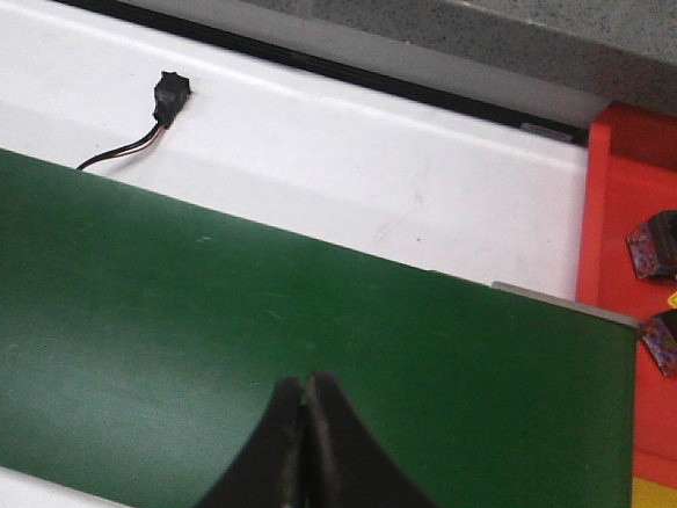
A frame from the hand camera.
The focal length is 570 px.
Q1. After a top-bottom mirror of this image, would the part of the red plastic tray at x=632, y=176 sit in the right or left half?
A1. Right

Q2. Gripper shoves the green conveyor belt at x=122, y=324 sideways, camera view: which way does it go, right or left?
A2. Left

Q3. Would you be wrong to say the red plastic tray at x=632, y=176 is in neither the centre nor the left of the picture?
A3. No

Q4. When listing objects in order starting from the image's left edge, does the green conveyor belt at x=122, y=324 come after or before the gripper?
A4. Before

